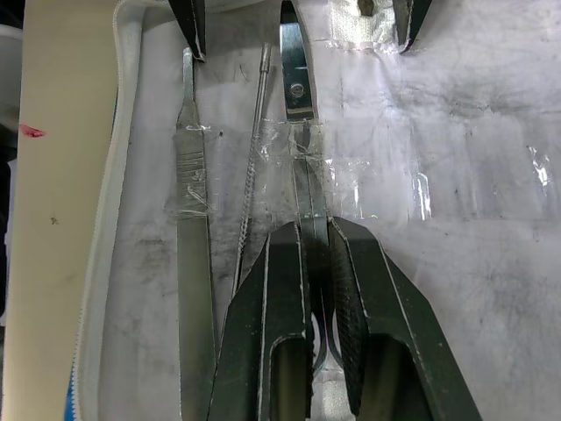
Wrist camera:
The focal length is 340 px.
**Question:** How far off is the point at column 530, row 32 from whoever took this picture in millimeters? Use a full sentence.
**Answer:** Seen from the camera, the point at column 530, row 32 lies at a depth of 121 mm.

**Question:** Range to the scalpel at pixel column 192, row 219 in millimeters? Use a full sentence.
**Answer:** From the viewpoint of this photo, the scalpel at pixel column 192, row 219 is 114 mm away.

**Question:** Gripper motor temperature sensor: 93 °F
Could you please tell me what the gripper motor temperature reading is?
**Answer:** The gripper motor temperature reading is 93 °F.

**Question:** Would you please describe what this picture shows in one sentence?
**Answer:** Dark gripper fingers reach over a worn white case in which slender metal instruments lie side by side under a clear plastic strap.

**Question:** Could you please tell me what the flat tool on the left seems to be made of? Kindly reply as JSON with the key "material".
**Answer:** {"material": "metal"}

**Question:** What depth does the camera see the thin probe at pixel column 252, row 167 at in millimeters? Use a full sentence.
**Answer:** Seen from the camera, the thin probe at pixel column 252, row 167 lies at a depth of 116 mm.

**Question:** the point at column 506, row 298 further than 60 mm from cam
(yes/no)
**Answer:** yes

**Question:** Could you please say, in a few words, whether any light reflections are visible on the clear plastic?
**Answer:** Yes, some bright glints.

